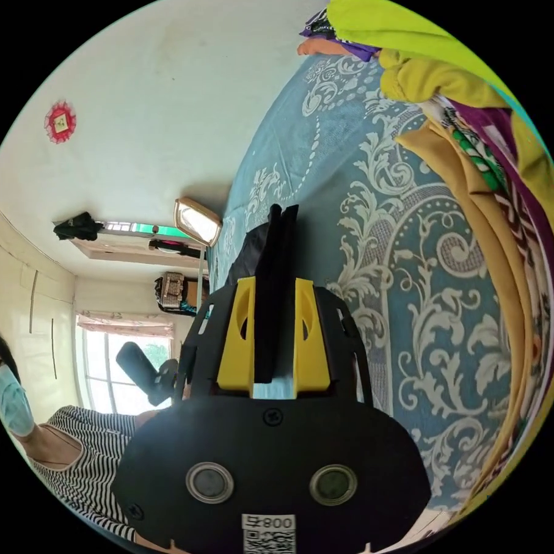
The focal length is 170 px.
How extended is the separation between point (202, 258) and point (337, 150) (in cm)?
154.1

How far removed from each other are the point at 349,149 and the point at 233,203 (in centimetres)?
84.9

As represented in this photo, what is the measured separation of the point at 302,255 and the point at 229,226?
30.09 inches

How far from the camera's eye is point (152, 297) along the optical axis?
3077mm

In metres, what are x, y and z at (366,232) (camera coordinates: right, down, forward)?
(0.107, -0.054, 0.186)

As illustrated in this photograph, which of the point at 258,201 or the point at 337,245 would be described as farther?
the point at 258,201

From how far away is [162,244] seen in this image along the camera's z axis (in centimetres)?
148.4

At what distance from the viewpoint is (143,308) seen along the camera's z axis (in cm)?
294.4

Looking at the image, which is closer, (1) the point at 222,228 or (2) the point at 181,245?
(1) the point at 222,228

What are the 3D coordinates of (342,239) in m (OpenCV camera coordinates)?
(0.089, -0.052, 0.221)

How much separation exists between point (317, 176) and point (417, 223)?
0.210 m

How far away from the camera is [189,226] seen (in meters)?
1.368

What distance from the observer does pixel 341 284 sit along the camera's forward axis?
0.216m

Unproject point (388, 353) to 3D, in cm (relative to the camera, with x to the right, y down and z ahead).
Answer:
(11.4, 7.6, 14.1)

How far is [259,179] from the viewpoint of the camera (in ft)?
1.878

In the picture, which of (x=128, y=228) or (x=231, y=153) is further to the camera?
(x=128, y=228)

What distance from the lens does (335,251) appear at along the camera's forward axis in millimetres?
233

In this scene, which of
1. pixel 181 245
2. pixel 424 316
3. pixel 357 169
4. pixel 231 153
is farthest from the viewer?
pixel 181 245

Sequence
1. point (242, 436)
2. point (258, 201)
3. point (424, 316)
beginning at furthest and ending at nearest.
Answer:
point (258, 201) > point (424, 316) > point (242, 436)

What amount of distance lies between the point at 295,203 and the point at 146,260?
2.809 meters

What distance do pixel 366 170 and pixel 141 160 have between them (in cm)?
121.8

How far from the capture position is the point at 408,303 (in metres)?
0.134

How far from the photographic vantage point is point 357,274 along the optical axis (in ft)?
0.638
